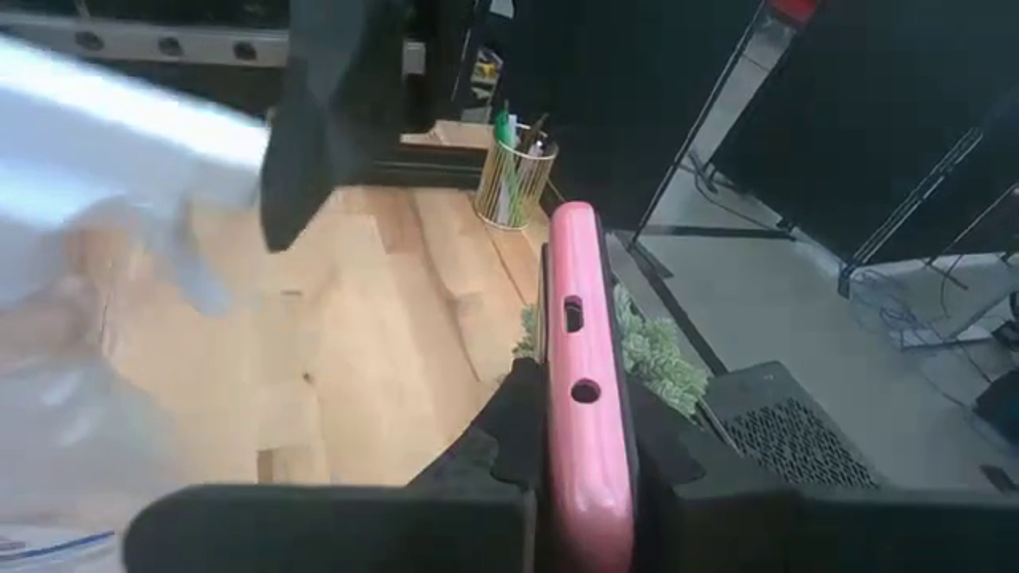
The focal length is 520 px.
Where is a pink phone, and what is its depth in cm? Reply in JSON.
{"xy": [593, 452], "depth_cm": 6.4}
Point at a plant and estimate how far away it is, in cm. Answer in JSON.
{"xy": [674, 379], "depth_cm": 32.6}
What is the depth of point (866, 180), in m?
2.215
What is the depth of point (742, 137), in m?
2.592
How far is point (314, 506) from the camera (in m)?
0.034
